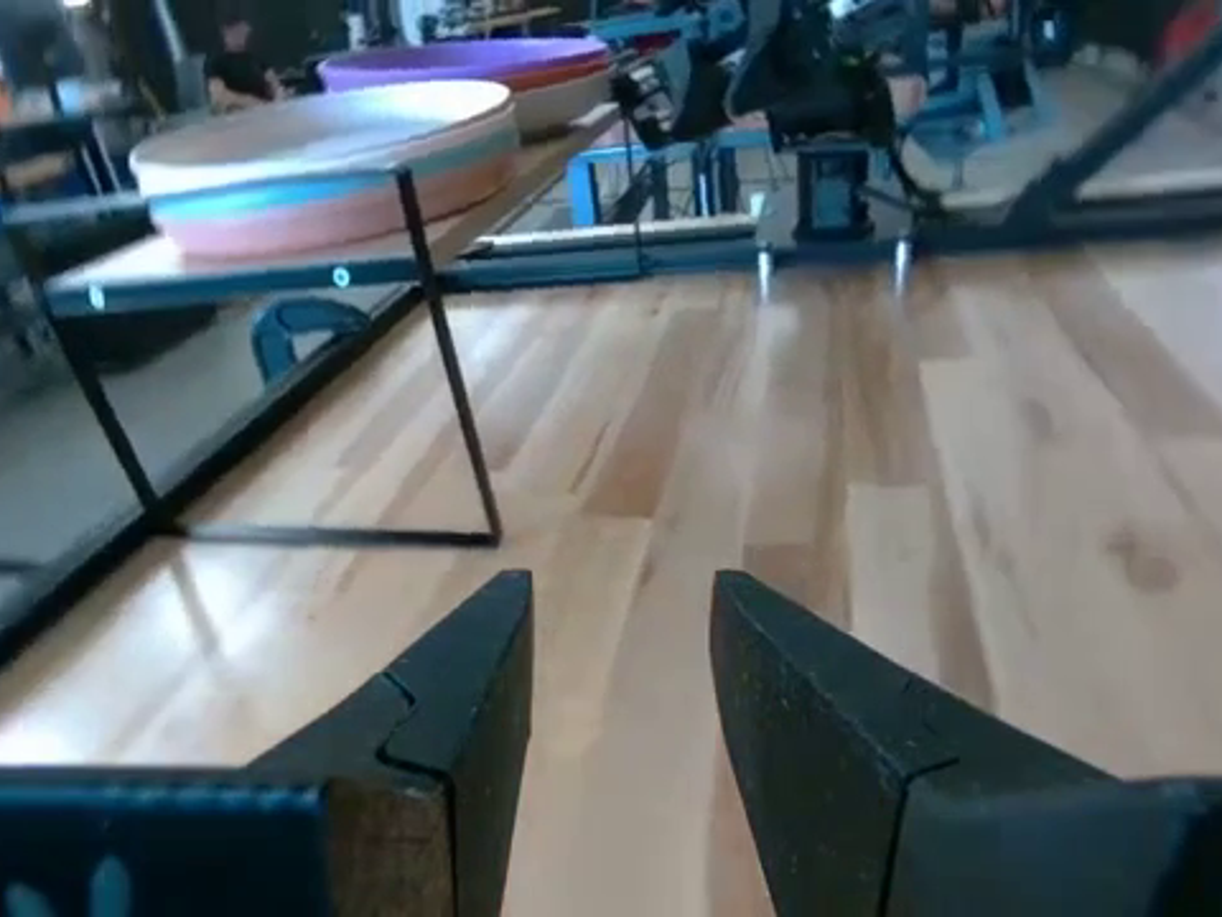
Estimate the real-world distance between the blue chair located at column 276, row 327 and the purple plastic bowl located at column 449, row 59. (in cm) 25.1 cm
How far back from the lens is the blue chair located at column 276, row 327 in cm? 67.8 cm
